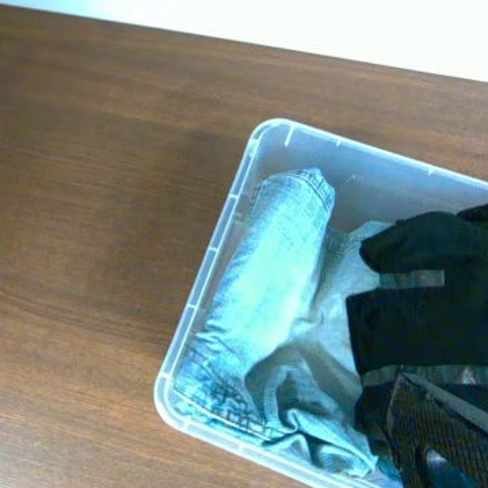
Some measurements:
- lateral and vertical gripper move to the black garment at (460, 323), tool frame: 198 millimetres right; 114 millimetres down
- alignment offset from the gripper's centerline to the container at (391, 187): 196 millimetres right; 60 millimetres down
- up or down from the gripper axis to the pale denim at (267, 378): down
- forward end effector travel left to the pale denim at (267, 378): 209 millimetres
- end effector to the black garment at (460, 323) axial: 184 millimetres
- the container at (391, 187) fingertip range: 380 millimetres
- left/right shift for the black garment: 198 millimetres right
